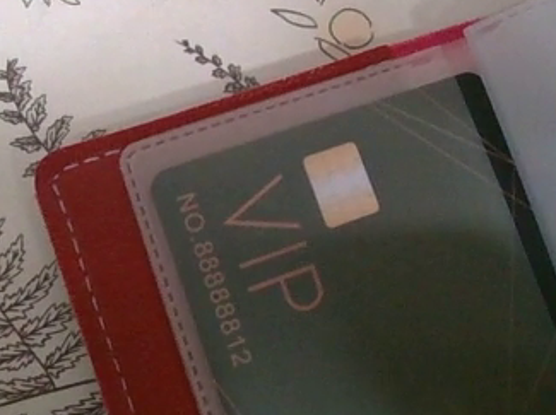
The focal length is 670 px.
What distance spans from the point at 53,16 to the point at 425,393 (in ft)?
0.269

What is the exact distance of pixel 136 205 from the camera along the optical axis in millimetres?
95

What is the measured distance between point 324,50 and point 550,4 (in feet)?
0.114

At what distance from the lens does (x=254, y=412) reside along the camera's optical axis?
0.093 meters

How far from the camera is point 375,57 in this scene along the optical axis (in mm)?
104

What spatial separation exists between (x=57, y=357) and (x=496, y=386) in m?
0.064

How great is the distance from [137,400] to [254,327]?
1.9 centimetres

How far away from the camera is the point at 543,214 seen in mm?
100

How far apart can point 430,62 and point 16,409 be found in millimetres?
81

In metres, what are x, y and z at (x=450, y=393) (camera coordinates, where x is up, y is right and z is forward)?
(-0.026, 0.024, 0.097)

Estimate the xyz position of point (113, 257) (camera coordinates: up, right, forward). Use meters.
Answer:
(-0.007, -0.023, 0.094)

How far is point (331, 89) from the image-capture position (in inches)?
4.03

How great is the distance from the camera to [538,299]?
0.327ft

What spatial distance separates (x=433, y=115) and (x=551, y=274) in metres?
0.029

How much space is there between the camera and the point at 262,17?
0.360ft

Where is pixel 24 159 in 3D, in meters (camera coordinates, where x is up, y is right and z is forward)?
(0.008, -0.040, 0.102)

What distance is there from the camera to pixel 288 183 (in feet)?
0.322

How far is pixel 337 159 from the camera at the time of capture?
100 mm
